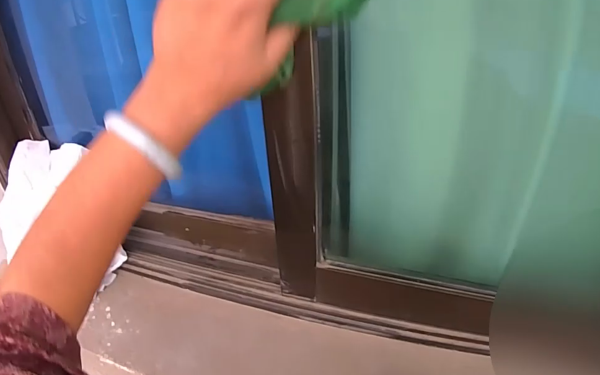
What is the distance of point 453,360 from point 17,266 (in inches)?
20.47

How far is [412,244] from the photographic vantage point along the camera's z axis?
64.3cm

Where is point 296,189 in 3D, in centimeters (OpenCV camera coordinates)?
(-0.4, 0.2, 40.9)

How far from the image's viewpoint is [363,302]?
0.66m

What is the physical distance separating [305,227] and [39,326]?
0.30 meters

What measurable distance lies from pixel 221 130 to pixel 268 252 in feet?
0.68

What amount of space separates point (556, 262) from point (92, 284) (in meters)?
0.54

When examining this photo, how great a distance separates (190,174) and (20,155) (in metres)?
0.31

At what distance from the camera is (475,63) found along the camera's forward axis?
43.8cm

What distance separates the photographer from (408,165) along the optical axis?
0.56 m

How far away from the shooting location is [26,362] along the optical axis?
0.19m

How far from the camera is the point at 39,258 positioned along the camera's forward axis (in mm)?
221

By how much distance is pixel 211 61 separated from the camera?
25.1 centimetres

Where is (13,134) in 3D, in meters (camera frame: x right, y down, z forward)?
(-0.503, -0.112, 0.543)

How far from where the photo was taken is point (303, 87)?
1.109 feet

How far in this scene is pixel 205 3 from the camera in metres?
0.24

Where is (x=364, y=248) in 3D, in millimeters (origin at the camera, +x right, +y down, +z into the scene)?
(119, 110, 692)
